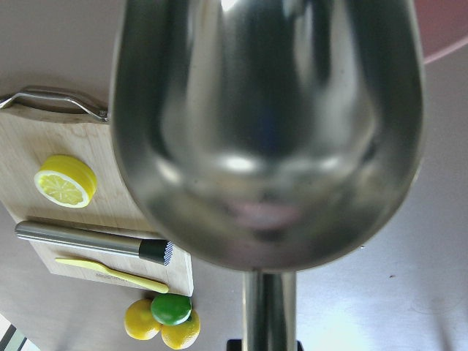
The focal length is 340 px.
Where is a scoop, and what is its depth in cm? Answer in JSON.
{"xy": [267, 122], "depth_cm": 8.9}
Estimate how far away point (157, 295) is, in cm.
57.5
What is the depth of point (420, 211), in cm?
34.9
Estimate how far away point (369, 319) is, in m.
0.532
